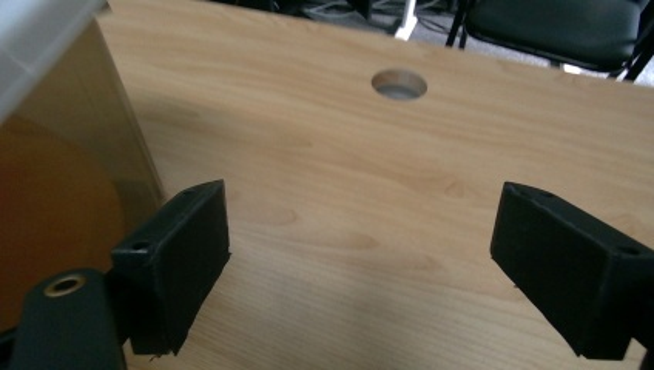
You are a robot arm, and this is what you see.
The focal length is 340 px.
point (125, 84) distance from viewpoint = 29.7 cm
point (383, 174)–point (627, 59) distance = 84.2 cm
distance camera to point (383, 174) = 23.0 cm
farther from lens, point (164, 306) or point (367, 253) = point (367, 253)
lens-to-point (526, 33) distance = 77.9 cm
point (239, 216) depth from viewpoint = 20.6 cm
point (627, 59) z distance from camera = 73.2 cm
